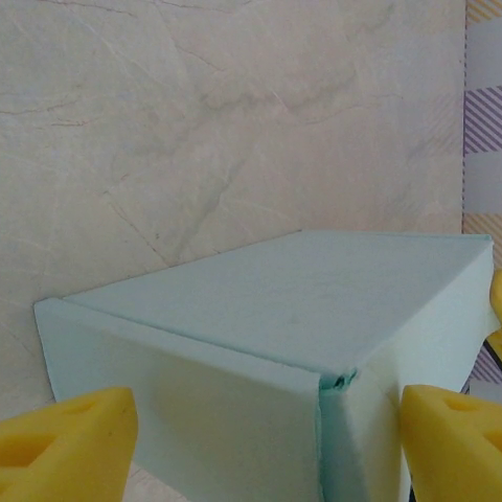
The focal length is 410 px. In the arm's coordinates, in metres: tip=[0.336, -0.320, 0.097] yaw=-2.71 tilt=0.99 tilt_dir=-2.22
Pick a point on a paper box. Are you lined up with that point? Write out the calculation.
Paper box: at (267, 356)
Going straight down, the gripper lands at: (266, 407)
Offset right in the image ≈ -0.007 m
Offset up in the image ≈ 0.014 m
Image right, in the arm's axes = (cos(yaw), sin(yaw)) = (cos(-2.71), sin(-2.71)) = (-0.908, -0.418)
Image up, in the arm's axes = (-sin(yaw), cos(yaw)) = (0.418, -0.908)
Move = offset right × image right + offset up × image up = -0.007 × (-0.908, -0.418) + 0.014 × (0.418, -0.908) = (0.012, -0.010) m
Target = tip + move = (0.336, -0.320) + (0.012, -0.010) = (0.348, -0.330) m
Distance to move = √(0.012² + (-0.010)²) = 0.016 m
Lined up (within 0.02 m)? 0.016 < 0.02, so yes
